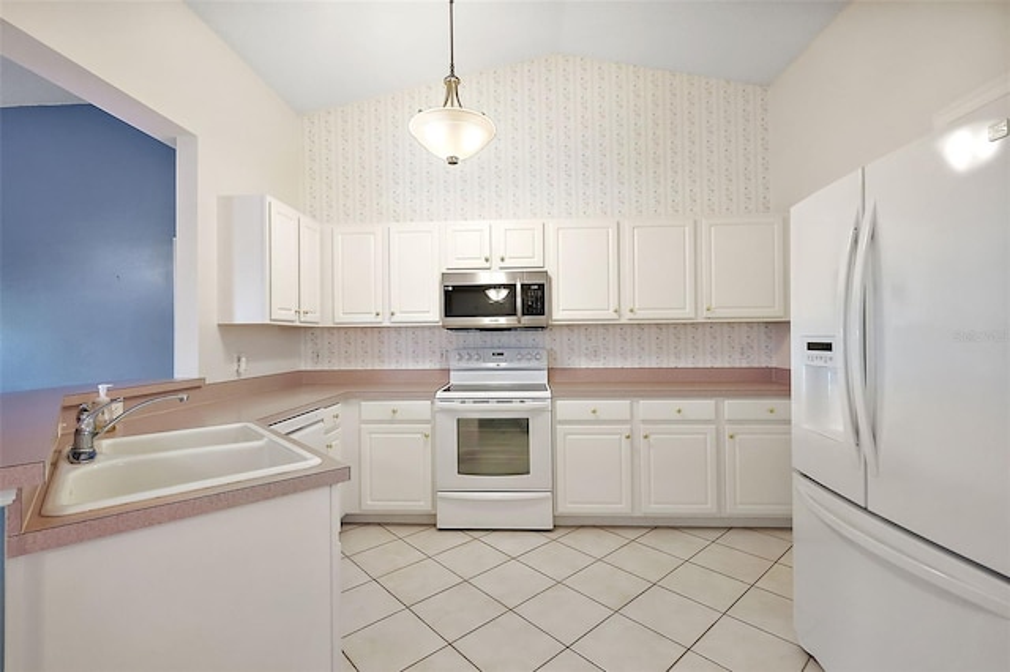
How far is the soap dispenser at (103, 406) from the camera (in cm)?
154.1
